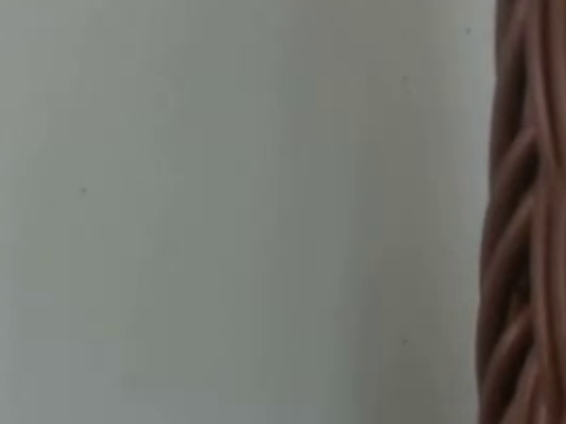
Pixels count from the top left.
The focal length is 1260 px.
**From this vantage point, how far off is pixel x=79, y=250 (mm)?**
I'd estimate 291 mm.

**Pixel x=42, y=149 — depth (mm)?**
Maybe 288 mm.

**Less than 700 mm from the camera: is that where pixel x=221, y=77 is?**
Yes.

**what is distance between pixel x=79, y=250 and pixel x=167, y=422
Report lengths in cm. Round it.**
It's about 5 cm.

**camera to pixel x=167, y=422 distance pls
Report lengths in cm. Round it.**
Pixel x=167, y=422 sits about 30 cm away.

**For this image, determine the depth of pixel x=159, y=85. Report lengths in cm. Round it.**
The camera is 30 cm from pixel x=159, y=85.

